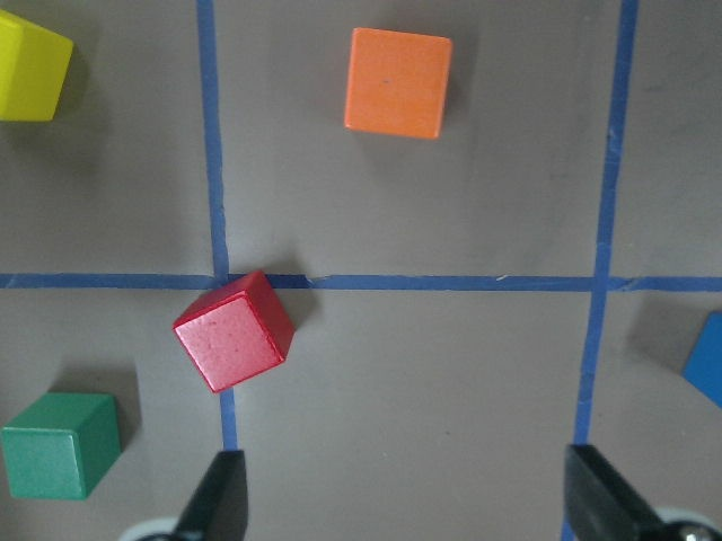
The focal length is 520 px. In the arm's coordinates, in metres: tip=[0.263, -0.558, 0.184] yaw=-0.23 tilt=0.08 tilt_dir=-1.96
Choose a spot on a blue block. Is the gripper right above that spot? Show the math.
Blue block: at (703, 371)
Spot straight below the gripper: (385, 304)
Error right in the picture ≈ 0.203 m
Error up in the picture ≈ -0.045 m
Picture right, in the arm's axes = (cos(yaw), sin(yaw)) = (cos(-0.23), sin(-0.23)) = (0.974, -0.228)
Picture up, in the arm's axes = (-sin(yaw), cos(yaw)) = (0.228, 0.974)
Move = error right × picture right + error up × picture up = 0.203 × (0.974, -0.228) + (-0.045) × (0.228, 0.974) = (0.187, -0.090) m
Target = tip + move = (0.263, -0.558) + (0.187, -0.090) = (0.450, -0.648) m
Length of the move = √(0.187² + (-0.090)²) = 0.208 m
Lined up (within 0.02 m)? 0.208 ≥ 0.02, so no
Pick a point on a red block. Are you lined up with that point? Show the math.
Red block: at (237, 331)
Spot straight below the gripper: (385, 304)
Error right in the picture ≈ -0.086 m
Error up in the picture ≈ -0.002 m
Picture right, in the arm's axes = (cos(yaw), sin(yaw)) = (cos(-0.23), sin(-0.23)) = (0.974, -0.228)
Picture up, in the arm's axes = (-sin(yaw), cos(yaw)) = (0.228, 0.974)
Move = error right × picture right + error up × picture up = -0.086 × (0.974, -0.228) + (-0.002) × (0.228, 0.974) = (-0.084, 0.018) m
Target = tip + move = (0.263, -0.558) + (-0.084, 0.018) = (0.179, -0.540) m
Length of the move = √((-0.084)² + 0.018²) = 0.086 m
Lined up (within 0.02 m)? 0.086 ≥ 0.02, so no
